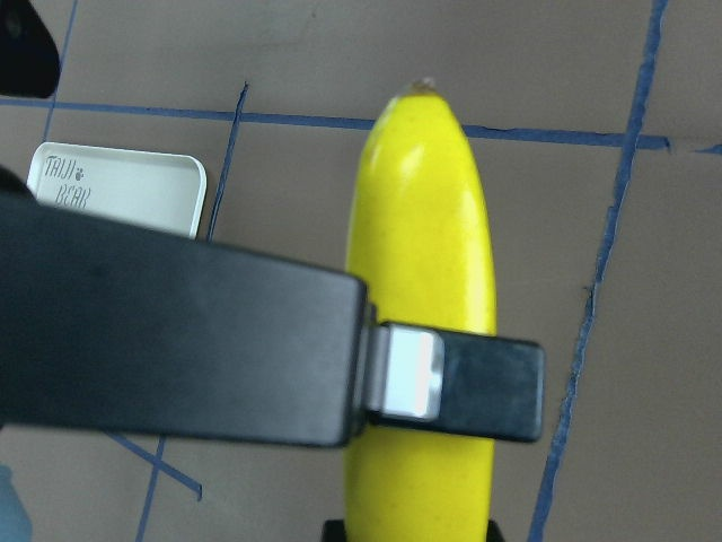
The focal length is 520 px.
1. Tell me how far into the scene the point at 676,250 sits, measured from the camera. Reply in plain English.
Roughly 13.8in from the viewpoint.
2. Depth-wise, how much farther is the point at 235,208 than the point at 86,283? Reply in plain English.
The point at 235,208 is 19.8in farther back.
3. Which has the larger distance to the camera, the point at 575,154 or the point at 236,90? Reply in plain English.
I think the point at 236,90.
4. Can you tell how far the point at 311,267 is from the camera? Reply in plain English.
Roughly 3.0in from the viewpoint.
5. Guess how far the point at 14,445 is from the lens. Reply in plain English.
It's 29.1in away.
